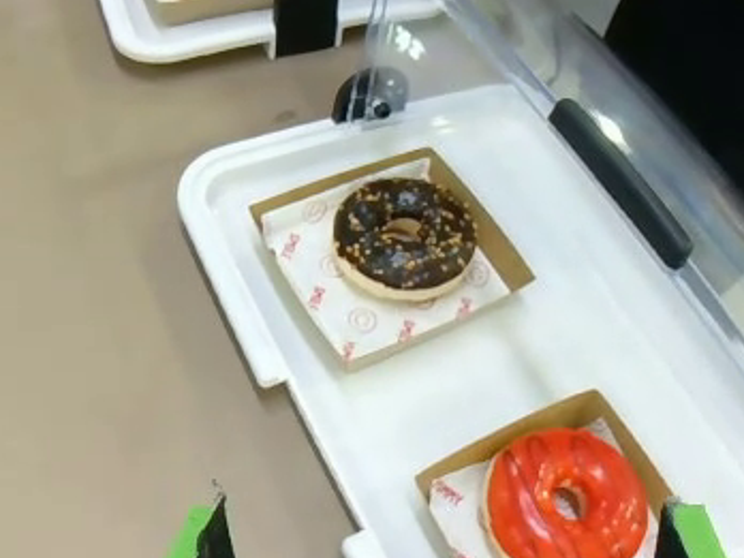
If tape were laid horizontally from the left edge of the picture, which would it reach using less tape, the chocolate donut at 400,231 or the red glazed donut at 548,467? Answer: the chocolate donut
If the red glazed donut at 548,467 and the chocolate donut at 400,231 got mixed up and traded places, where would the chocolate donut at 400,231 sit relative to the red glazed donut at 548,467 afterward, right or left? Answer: right
